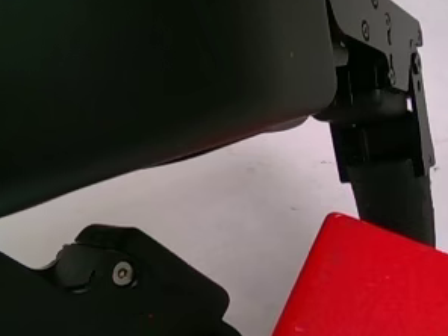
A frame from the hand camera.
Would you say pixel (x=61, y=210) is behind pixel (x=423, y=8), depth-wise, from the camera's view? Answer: no
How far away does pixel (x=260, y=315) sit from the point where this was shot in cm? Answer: Depth: 22.9 centimeters.
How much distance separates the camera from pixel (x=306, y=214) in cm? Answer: Its depth is about 26.2 centimeters.
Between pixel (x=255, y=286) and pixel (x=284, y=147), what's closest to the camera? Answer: Pixel (x=255, y=286), I think.
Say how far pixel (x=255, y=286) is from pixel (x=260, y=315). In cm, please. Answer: ~1.4 centimeters
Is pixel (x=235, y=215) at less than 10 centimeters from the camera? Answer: no
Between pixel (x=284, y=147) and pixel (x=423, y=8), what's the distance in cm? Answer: Looks like 14.2 centimeters.
